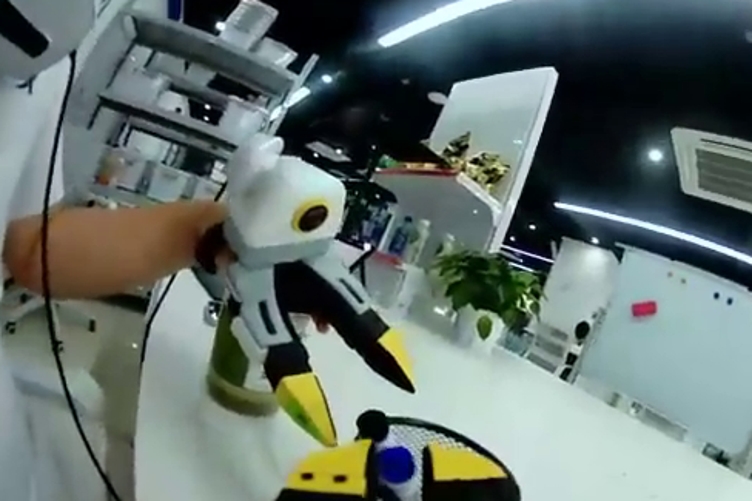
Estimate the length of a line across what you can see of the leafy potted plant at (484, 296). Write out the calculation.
Real size ≈ 27.9 cm
Endpoints: (454, 306), (538, 279)
Apparent size = √((538 - 454)² + (306 - 279)²) = 88 px
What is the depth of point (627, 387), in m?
1.05
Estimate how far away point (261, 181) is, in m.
0.19
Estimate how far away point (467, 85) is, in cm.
162.2
